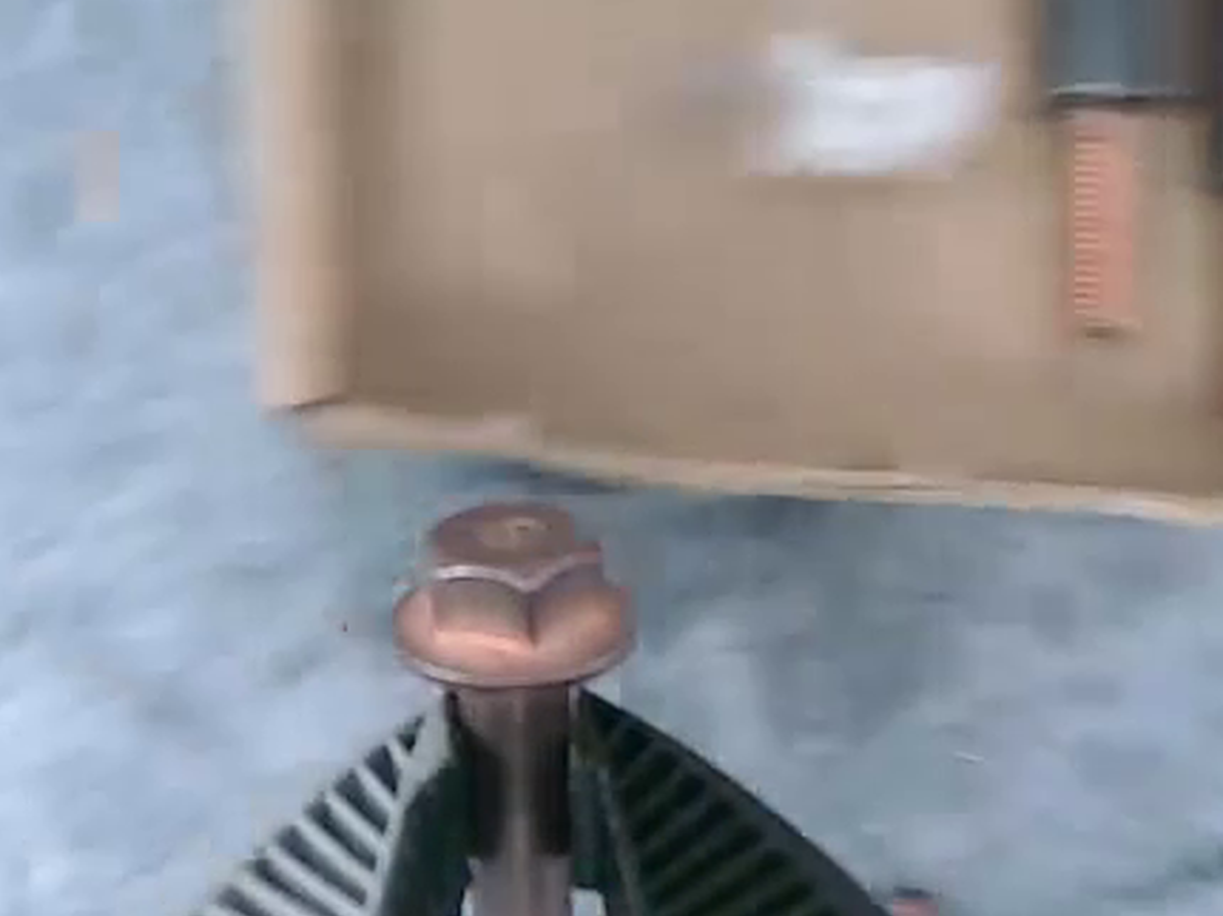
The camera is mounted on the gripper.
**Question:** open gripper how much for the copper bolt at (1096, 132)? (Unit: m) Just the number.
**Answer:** 0.010

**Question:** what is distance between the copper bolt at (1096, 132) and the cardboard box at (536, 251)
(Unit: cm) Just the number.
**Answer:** 8.4

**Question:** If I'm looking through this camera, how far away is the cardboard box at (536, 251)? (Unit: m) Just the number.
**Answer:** 0.193

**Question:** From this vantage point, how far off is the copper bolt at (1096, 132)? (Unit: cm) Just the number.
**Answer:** 18.9

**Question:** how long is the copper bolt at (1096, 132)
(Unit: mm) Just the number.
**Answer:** 32

